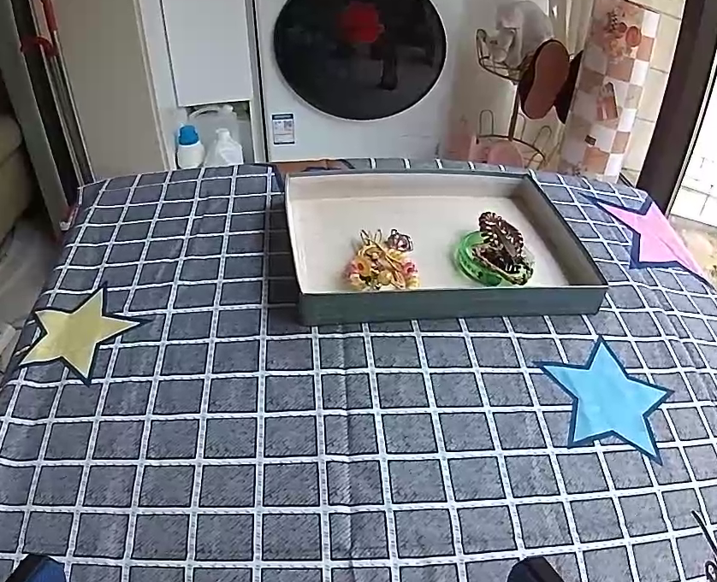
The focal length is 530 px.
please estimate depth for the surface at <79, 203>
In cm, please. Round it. 61 cm
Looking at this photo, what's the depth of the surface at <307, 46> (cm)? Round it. 145 cm
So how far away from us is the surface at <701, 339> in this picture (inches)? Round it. 19 in
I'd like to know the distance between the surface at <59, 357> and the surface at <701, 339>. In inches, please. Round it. 25 in
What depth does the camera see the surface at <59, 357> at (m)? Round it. 0.41 m
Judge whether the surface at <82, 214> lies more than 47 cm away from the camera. yep
